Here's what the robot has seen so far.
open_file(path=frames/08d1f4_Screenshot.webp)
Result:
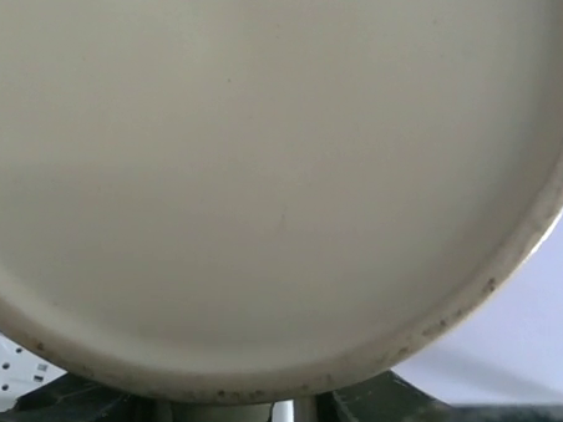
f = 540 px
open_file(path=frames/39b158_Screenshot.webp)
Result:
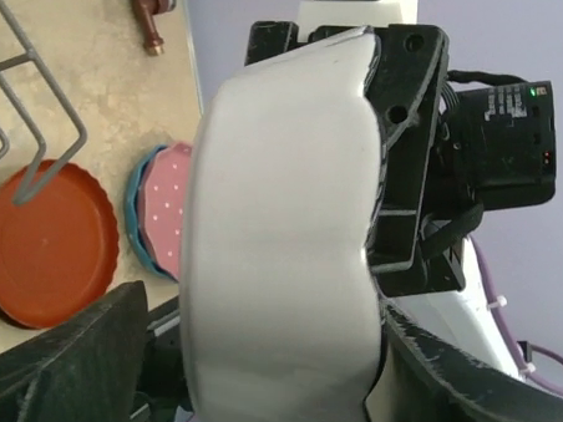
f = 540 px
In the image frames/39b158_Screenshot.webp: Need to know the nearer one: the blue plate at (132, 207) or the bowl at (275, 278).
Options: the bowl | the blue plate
the bowl
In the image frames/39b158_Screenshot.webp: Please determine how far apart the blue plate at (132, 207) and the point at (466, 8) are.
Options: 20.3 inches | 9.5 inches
20.3 inches
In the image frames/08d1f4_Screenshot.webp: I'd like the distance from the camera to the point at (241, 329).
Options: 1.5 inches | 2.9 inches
2.9 inches
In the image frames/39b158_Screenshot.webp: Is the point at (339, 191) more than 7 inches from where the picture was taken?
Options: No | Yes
No
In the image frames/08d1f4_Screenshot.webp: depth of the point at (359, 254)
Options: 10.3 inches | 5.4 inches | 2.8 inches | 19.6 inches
2.8 inches
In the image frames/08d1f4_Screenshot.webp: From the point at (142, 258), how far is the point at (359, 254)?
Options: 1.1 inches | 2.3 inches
1.1 inches
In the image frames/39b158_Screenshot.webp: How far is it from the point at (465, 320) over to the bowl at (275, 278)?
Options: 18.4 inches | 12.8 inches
12.8 inches
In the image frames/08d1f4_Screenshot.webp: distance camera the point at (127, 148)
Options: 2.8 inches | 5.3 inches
2.8 inches
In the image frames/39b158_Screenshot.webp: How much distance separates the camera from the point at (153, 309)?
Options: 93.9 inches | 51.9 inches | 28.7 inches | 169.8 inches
28.7 inches
